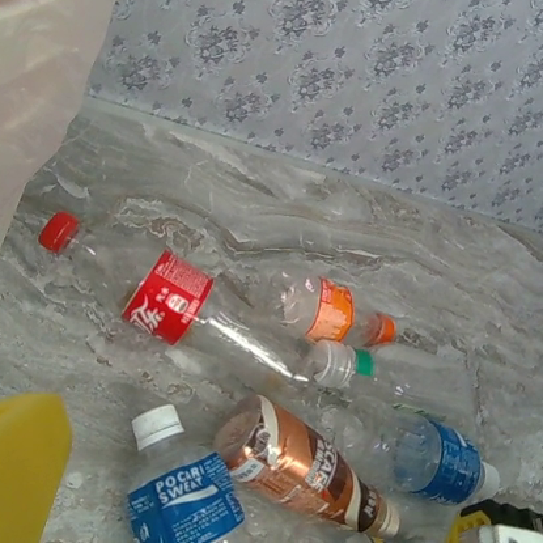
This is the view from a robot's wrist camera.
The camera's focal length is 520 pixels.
Suppose the Pocari Sweat bottle at (185, 497) is dragged straight away from the copper-label bottle at (298, 465). Which way does it move in the camera's view, left or right?
Left.
If a finger tracing straight across the picture must touch the Pocari Sweat bottle at (185, 497) before the copper-label bottle at (298, 465), does it start from the left or right?
Left.
If the gripper moved sideways into the red-label bottle at (168, 297), which side of the gripper, left or right, would lead into the contact, as the camera sees it?
Left.
Where should a robot be, left or right of the red-label bottle at (168, 297), to pull it away from the side edge of the picture it's nearest?
Right.
